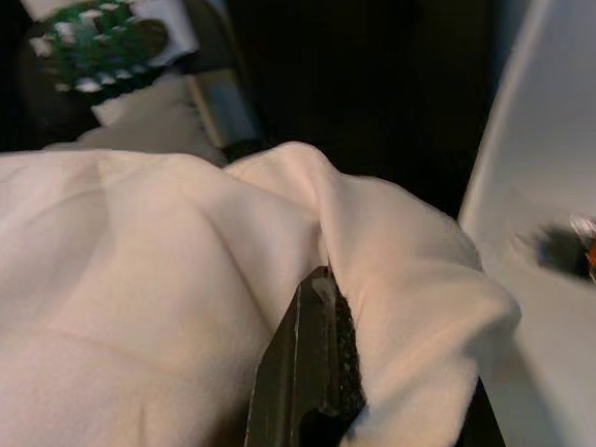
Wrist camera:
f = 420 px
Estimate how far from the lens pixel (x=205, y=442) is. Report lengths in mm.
69 mm
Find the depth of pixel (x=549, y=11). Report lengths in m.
0.459 m
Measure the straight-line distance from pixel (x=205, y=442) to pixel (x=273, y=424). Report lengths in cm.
1.6 cm
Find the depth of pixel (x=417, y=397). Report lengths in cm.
6.0 cm
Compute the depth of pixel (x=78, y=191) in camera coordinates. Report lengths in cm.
13.6 cm
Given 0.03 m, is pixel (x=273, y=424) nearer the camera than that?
No
